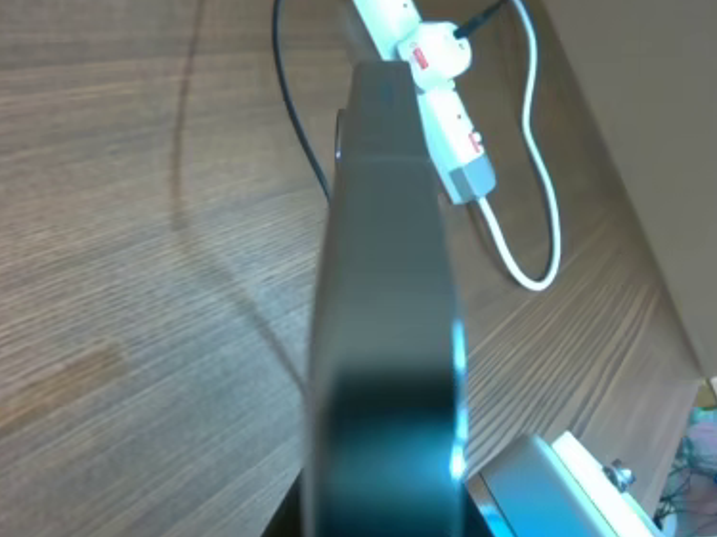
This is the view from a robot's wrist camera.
Question: How far does the spot at pixel (x=291, y=104) lie from the point of view of this shot?
Answer: It's 43.1 cm away.

Question: Estimate how far from the lens the spot at pixel (x=608, y=461) is.
Answer: Estimated at 60.6 cm.

Question: Is it the spot at pixel (x=524, y=127) or the spot at pixel (x=134, y=111) that's closer to the camera?
Answer: The spot at pixel (x=134, y=111) is nearer.

Question: What's the as-the-crow-flies distance from the spot at pixel (x=291, y=104) to the spot at pixel (x=201, y=291)?
Answer: That's roughly 15.9 cm.

Question: The spot at pixel (x=79, y=121) is how far from the camera?
Answer: Its depth is about 32.0 cm.

Question: Quick one: depth of the spot at pixel (x=587, y=21)?
Answer: The spot at pixel (x=587, y=21) sits about 80.7 cm away.

Question: Tell me the distance from the viewpoint to the spot at pixel (x=201, y=291).
Answer: Depth: 34.3 cm.

